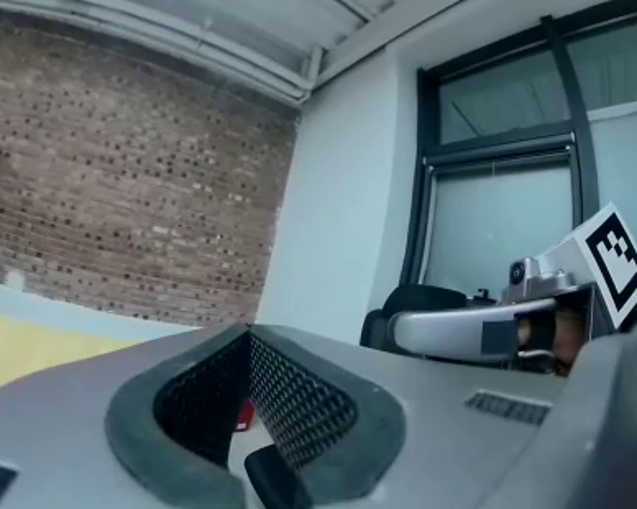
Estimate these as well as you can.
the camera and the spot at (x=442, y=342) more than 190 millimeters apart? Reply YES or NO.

NO

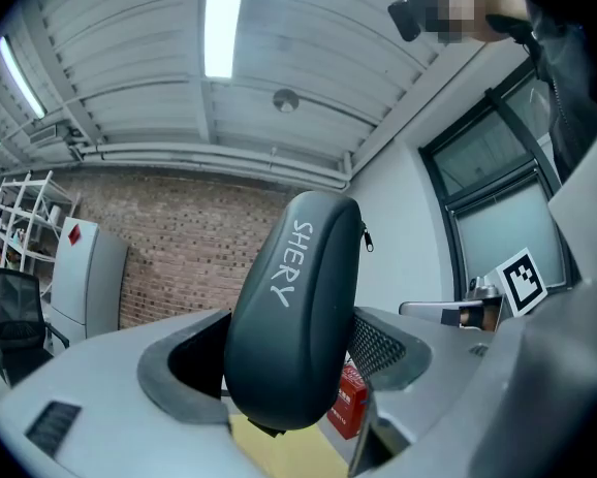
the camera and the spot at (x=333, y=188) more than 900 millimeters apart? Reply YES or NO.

YES

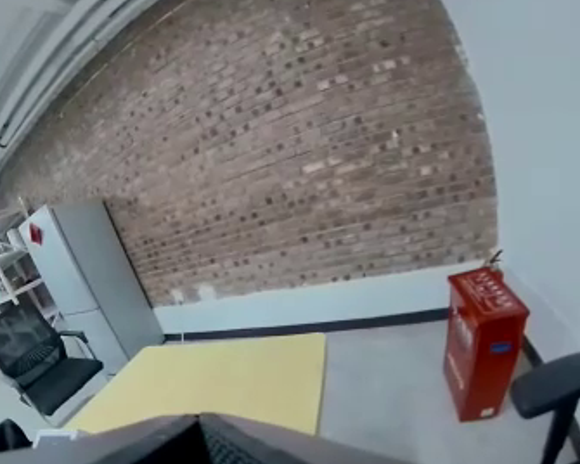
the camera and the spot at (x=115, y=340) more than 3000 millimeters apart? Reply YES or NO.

NO

